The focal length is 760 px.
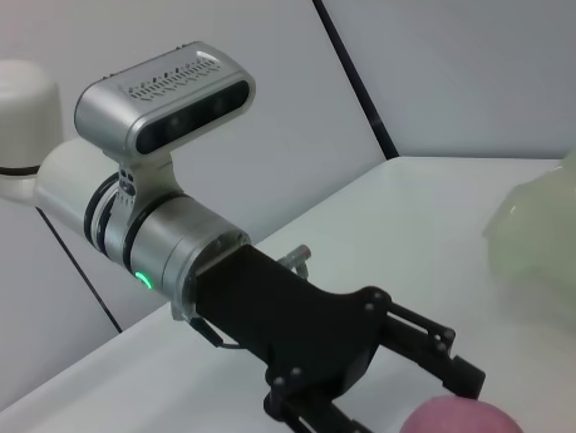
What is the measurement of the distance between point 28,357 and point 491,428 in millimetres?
620

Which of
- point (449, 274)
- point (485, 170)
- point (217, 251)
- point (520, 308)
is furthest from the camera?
point (485, 170)

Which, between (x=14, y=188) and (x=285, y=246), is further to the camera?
(x=285, y=246)

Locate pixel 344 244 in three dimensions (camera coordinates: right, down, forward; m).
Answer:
(0.058, 0.028, 0.781)

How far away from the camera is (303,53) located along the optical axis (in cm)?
92.8

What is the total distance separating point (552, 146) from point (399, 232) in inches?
6.37

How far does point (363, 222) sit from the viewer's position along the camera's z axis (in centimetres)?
81.4

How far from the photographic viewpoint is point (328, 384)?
1.191ft

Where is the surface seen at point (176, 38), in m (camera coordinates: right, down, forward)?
(-0.127, -0.202, 0.872)

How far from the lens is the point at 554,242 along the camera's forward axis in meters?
0.50

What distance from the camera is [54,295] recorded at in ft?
2.77

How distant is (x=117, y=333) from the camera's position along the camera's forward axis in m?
0.88

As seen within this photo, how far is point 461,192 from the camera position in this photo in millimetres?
756

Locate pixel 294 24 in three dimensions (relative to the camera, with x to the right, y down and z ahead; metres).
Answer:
(0.007, -0.229, 0.920)

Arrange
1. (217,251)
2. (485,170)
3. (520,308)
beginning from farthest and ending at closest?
1. (485,170)
2. (520,308)
3. (217,251)

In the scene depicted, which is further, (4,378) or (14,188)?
(4,378)

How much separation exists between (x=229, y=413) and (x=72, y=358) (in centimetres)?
35.0

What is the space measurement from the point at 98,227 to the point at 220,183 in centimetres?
46.8

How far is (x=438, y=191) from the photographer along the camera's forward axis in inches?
31.05

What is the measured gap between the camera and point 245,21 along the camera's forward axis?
89.8cm

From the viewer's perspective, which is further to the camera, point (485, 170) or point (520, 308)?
point (485, 170)

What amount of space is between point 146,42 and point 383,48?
0.877 feet

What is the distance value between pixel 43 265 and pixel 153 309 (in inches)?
5.33
